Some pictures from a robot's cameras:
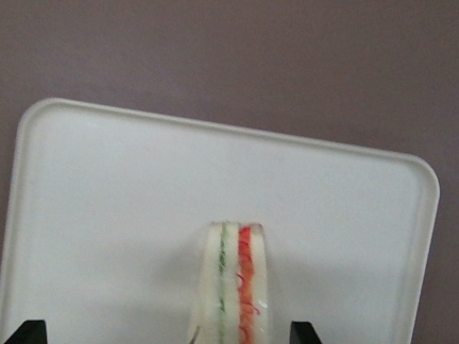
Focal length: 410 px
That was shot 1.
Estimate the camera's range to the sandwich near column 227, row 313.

32 cm

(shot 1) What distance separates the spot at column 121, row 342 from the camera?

36 cm

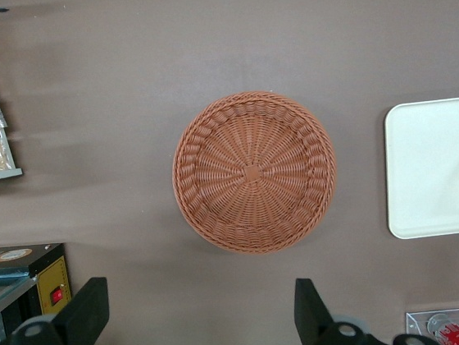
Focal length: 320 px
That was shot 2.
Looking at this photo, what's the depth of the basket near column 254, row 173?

62 cm

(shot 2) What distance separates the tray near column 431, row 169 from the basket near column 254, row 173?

35 cm

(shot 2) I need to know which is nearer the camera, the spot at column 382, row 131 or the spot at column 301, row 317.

the spot at column 301, row 317

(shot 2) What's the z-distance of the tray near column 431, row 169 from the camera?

62 cm

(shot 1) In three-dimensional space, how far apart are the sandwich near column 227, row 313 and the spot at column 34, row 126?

23 cm

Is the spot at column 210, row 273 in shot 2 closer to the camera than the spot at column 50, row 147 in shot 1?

no

